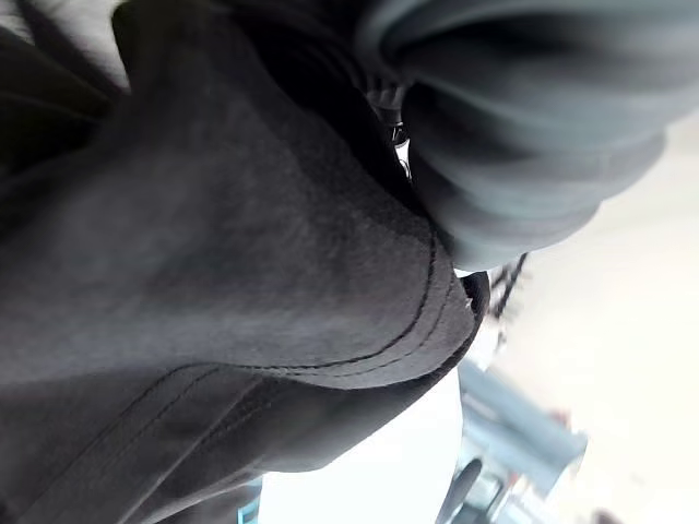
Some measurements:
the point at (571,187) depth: 0.067m
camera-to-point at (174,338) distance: 0.070m
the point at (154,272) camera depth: 0.061m
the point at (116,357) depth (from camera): 0.068m
